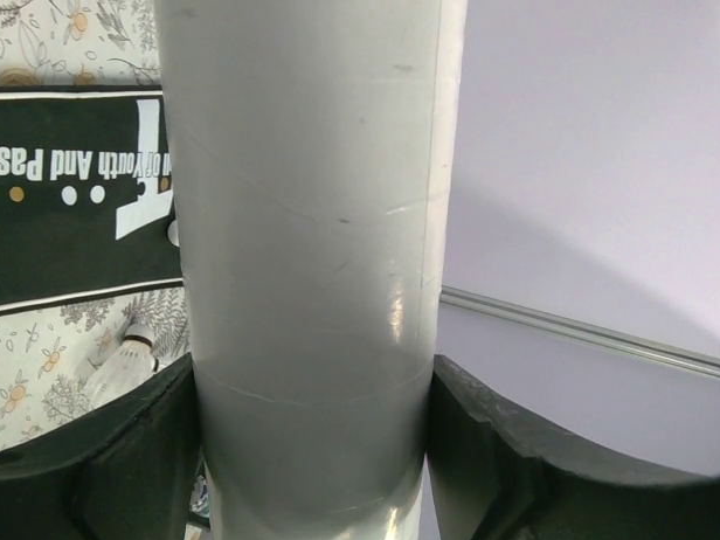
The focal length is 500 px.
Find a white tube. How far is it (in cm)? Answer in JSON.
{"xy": [312, 84], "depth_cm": 7.9}
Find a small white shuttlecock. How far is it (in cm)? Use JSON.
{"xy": [126, 368], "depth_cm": 48.1}
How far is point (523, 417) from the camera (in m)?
0.09
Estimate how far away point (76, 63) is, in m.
0.33
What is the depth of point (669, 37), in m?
0.50
